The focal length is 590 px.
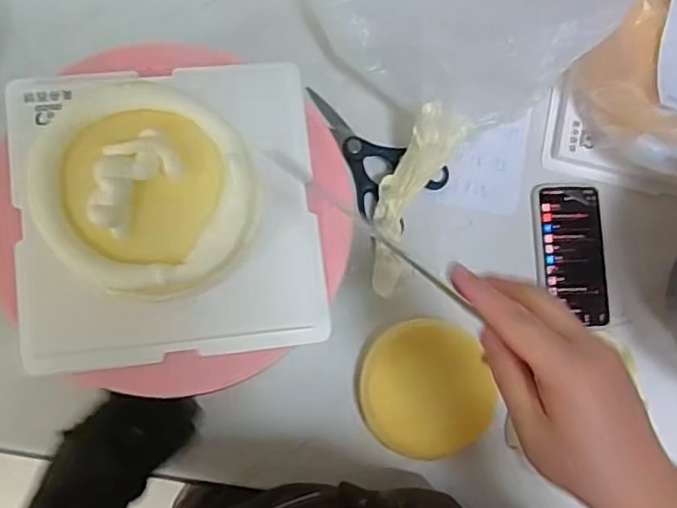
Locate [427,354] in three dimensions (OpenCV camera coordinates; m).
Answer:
(0.090, 0.101, 0.591)

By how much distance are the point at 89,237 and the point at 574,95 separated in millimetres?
546

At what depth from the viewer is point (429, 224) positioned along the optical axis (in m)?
0.647

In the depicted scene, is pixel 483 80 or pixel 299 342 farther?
pixel 483 80

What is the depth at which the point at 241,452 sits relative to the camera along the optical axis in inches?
23.22

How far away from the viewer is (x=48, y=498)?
453 mm

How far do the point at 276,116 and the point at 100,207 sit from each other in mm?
177

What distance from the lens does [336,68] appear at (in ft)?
2.201

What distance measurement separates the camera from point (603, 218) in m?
0.684

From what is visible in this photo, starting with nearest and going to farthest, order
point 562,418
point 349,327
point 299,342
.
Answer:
point 562,418
point 299,342
point 349,327

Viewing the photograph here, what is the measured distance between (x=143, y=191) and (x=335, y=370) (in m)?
0.312

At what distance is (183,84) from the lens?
0.483 metres

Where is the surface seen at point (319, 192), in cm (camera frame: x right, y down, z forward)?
(-1.6, -5.3, 50.1)

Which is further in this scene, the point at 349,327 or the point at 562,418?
the point at 349,327

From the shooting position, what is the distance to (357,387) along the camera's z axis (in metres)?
0.605

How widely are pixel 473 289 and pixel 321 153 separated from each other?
212 millimetres

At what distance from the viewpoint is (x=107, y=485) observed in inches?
19.89

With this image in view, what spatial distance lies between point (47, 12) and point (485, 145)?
0.514 meters

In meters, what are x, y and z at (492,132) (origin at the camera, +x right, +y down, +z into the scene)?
(0.179, -0.141, 0.680)

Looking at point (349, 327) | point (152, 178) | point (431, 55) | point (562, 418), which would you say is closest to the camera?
point (562, 418)

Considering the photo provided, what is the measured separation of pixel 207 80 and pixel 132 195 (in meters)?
0.147

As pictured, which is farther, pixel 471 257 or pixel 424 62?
pixel 471 257

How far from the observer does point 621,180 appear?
0.677 m
